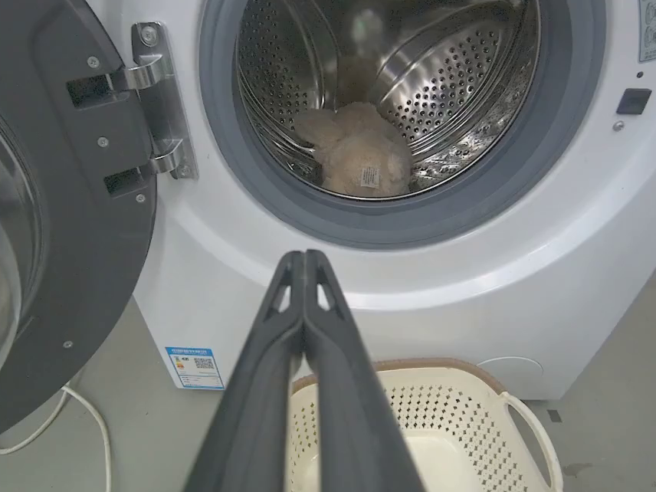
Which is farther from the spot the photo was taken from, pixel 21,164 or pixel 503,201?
Pixel 503,201.

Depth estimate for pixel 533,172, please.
Around 361 mm.

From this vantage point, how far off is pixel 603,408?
Around 602 mm.

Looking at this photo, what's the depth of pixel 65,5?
Around 223 mm.

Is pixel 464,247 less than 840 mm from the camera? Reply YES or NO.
YES.

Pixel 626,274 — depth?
Around 412 mm.

